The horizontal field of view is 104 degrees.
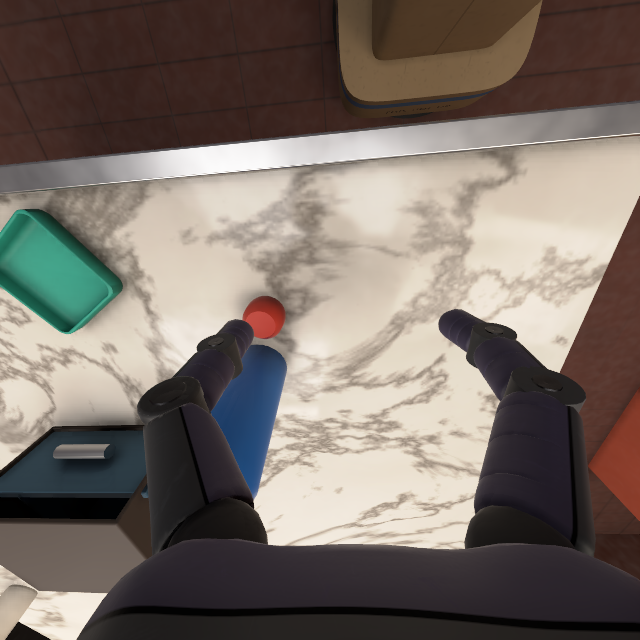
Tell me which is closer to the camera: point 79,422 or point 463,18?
point 79,422

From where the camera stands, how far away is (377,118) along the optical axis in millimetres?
887

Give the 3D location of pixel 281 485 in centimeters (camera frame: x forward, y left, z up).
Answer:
(38.9, 6.0, -26.0)

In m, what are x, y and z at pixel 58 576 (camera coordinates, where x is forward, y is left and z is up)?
(0.295, 0.312, -0.306)

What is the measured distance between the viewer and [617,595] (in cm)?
3.0

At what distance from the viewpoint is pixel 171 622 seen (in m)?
0.03

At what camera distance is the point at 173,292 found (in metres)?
0.25

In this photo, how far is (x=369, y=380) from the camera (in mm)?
287

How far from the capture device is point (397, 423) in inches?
12.45

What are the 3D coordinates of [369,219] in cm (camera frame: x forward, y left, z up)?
(20.9, -4.2, 8.5)

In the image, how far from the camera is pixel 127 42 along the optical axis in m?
0.82

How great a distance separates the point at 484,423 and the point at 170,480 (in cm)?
36.1

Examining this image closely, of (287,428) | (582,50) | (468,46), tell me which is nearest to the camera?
(287,428)

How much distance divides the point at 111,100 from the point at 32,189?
111.1 cm

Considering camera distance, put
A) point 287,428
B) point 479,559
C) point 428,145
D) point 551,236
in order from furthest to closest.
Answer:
point 287,428 > point 551,236 > point 428,145 > point 479,559

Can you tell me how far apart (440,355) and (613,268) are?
144.4cm

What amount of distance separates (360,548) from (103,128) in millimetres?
1437

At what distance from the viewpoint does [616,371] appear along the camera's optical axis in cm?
132.7

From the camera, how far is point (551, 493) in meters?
0.05

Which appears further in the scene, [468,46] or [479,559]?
[468,46]

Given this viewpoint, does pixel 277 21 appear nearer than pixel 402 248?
No

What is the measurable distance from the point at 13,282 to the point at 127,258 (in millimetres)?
119

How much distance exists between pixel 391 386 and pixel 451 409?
0.274 feet
